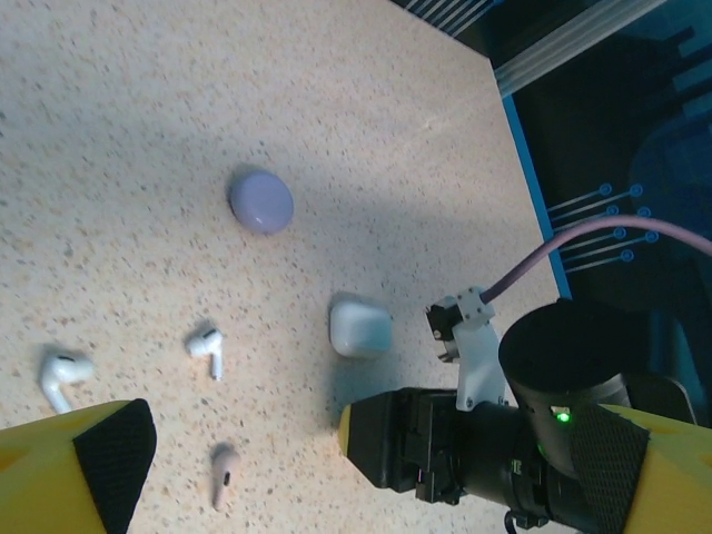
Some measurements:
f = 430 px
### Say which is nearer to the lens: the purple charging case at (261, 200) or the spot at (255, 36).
the purple charging case at (261, 200)

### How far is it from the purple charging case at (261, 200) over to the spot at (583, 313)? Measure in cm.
roughly 22.3 cm

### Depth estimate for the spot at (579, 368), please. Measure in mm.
roughly 170 mm

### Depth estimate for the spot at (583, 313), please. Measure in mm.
roughly 193 mm

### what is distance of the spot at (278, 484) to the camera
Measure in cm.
roughly 28.8 cm

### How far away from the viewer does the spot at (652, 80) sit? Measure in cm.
roughly 63.7 cm

